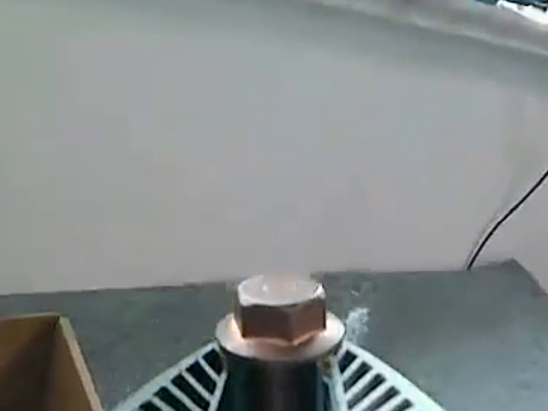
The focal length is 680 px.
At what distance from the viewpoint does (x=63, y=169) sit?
1.415ft

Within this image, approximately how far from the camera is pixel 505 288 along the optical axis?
0.694 m

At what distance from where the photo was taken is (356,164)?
1.792ft

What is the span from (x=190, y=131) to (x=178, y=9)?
0.268 feet

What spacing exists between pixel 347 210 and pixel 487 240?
20.1 cm

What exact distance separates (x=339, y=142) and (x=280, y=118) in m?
0.061

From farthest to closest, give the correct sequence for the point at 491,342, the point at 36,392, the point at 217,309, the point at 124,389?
the point at 491,342, the point at 217,309, the point at 124,389, the point at 36,392

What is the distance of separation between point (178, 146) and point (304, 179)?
0.113m

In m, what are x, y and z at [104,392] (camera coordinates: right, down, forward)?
(-0.100, 0.111, 0.401)

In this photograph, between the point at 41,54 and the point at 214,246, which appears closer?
the point at 41,54

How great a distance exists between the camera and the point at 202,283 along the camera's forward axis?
0.530 metres

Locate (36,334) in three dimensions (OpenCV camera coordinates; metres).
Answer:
(-0.122, 0.067, 0.351)

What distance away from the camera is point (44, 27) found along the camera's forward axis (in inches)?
15.08

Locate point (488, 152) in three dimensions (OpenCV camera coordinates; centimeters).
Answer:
(19.5, -4.8, 61.6)

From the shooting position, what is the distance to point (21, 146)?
0.412m

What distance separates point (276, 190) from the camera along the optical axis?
0.521m

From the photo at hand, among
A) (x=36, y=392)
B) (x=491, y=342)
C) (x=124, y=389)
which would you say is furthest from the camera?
(x=491, y=342)

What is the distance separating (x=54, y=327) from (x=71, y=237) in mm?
116

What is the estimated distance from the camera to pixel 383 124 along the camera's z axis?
0.536 meters

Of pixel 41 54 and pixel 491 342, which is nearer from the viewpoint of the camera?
pixel 41 54

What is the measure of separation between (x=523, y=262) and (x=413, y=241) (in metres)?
0.184

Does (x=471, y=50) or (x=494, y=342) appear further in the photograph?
(x=494, y=342)

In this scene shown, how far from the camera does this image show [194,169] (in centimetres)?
47.7
